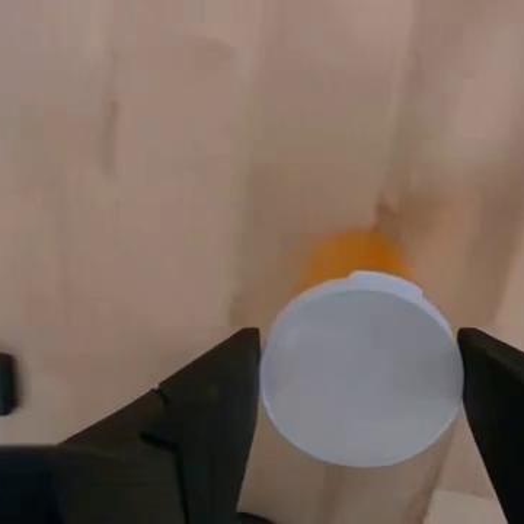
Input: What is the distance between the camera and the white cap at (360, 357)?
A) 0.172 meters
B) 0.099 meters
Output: B
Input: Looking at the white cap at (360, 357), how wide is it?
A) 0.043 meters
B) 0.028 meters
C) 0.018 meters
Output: A
